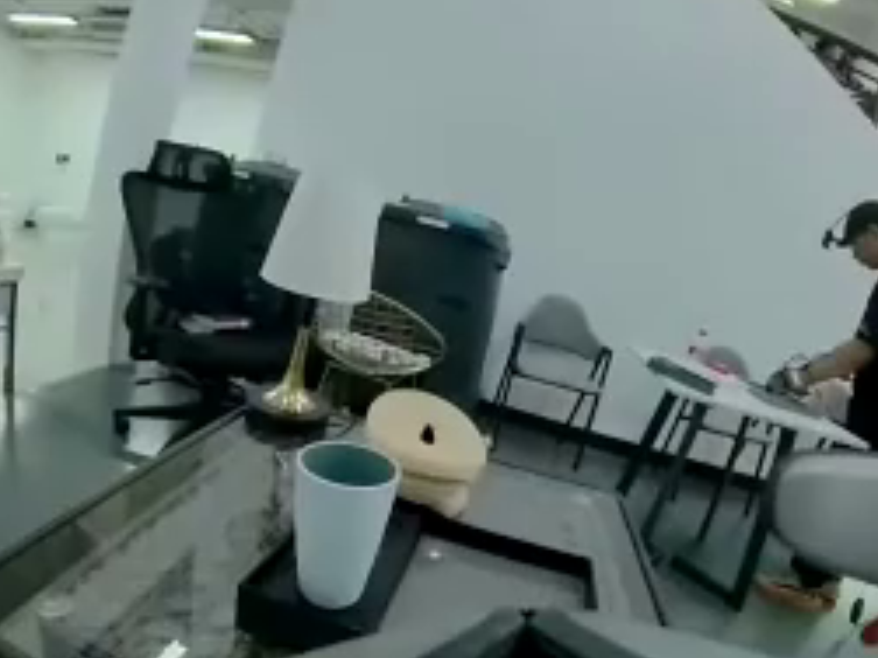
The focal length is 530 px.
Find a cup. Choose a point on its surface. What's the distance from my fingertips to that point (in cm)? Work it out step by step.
Where the fingertips would meet: at (543, 601), depth: about 11.0 cm
Cup: at (348, 488), depth: about 36.7 cm
Ahead = object depth - fingertip depth = 36.7 - 11.0 = 25.7 cm
Right of the fingertips: about -12.3 cm
Down from the fingertips: about 4.0 cm
Total distance = sqrt(ahead^2 + right^2 + down^2) = sqrt(25.7^2 + (-12.3)^2 + 4.0^2) = 28.8 cm
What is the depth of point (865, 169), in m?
2.675
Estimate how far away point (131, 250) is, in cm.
204.4
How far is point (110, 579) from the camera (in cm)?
36.6
